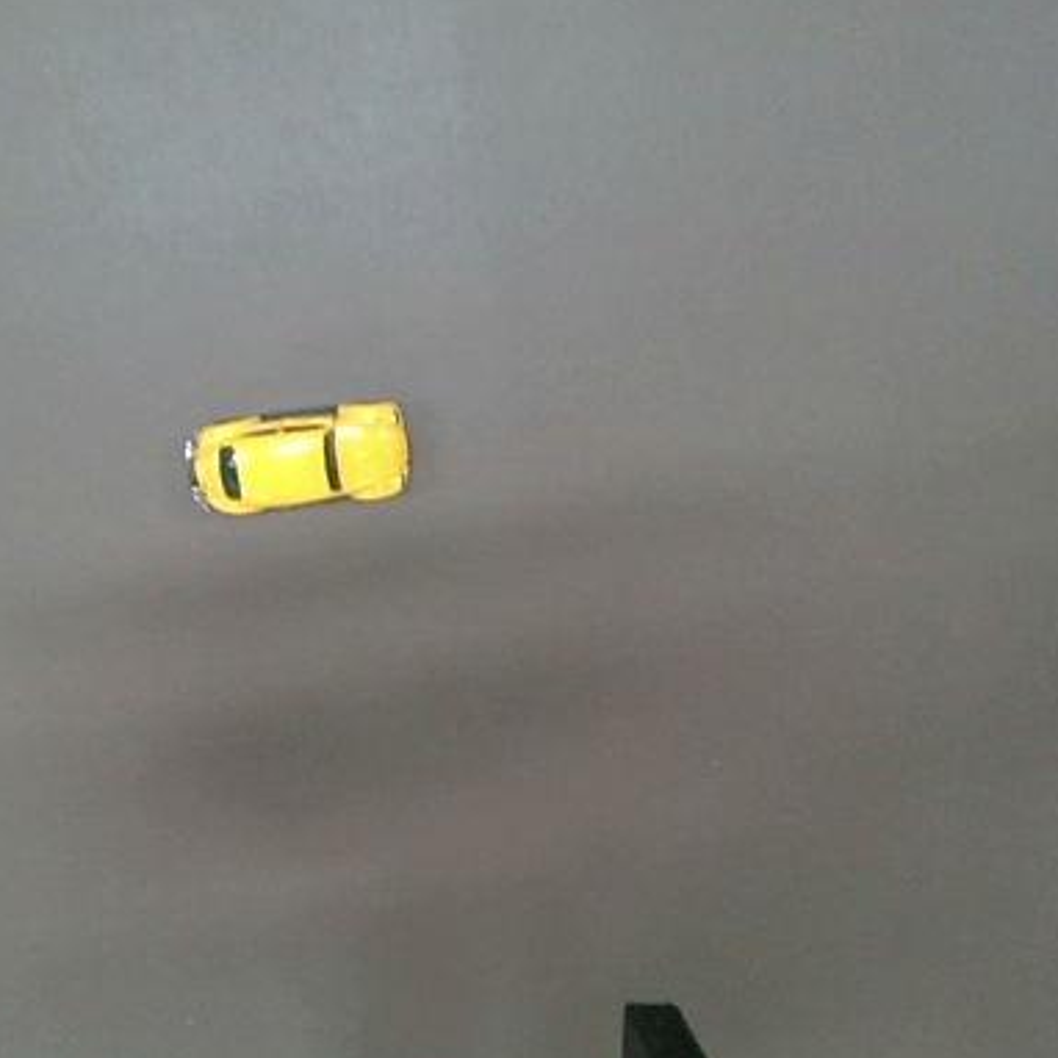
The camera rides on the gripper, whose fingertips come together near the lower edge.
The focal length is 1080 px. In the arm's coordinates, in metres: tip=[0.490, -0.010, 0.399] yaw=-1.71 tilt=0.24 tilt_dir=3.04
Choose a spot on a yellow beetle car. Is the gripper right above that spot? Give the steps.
Yellow beetle car: pixel (286, 458)
Spot straight below the gripper: (347, 495)
Offset right in the picture ≈ -0.029 m
Offset up in the picture ≈ 0.019 m
Picture right, in the arm's axes = (cos(yaw), sin(yaw)) = (cos(-1.71), sin(-1.71)) = (-0.139, -0.990)
Picture up, in the arm's axes = (-sin(yaw), cos(yaw)) = (0.990, -0.139)
Move = offset right * picture right + offset up * picture up = -0.029 * (-0.139, -0.990) + 0.019 * (0.990, -0.139) = (0.023, 0.026) m
New position = tip + move = (0.490, -0.010) + (0.023, 0.026) = (0.513, 0.016) m
Length of the move = sqrt(0.023^2 + 0.026^2) = 0.035 m
Lined up (within 0.02 m)? 0.035 >= 0.02, so no
